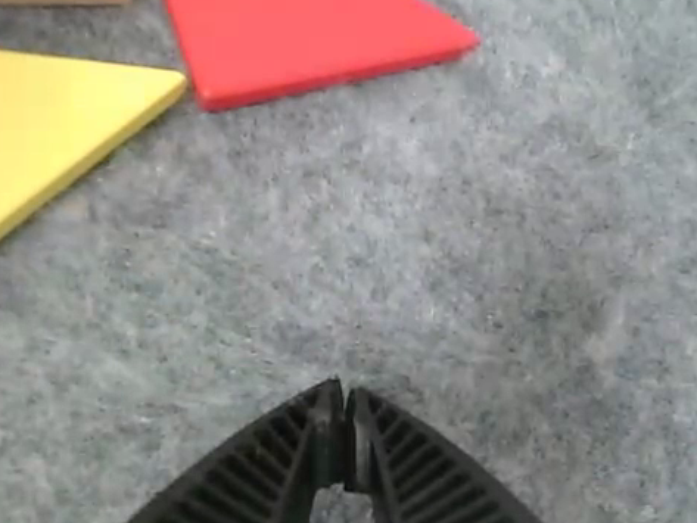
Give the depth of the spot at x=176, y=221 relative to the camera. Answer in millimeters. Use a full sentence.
The spot at x=176, y=221 is at a depth of 144 millimeters.
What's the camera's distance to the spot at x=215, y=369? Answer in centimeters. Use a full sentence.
The spot at x=215, y=369 has a depth from the camera of 14.0 centimeters.
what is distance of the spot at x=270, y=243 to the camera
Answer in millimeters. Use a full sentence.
The camera sees the spot at x=270, y=243 at a depth of 148 millimeters.
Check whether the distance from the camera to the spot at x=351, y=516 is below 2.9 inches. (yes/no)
no
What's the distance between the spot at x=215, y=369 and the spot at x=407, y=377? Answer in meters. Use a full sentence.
distance from the spot at x=215, y=369 to the spot at x=407, y=377 is roughly 0.042 meters
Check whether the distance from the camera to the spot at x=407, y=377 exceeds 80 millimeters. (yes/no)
yes
